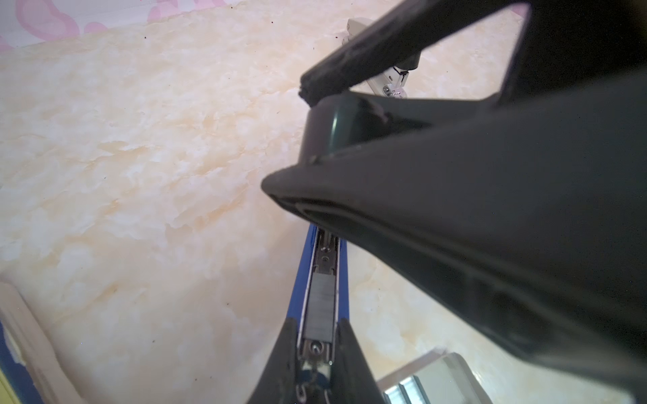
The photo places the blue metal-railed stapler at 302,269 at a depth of 3.7 inches.
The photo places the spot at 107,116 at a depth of 10.1 inches.
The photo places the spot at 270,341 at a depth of 6.7 inches.
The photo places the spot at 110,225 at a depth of 7.9 inches.
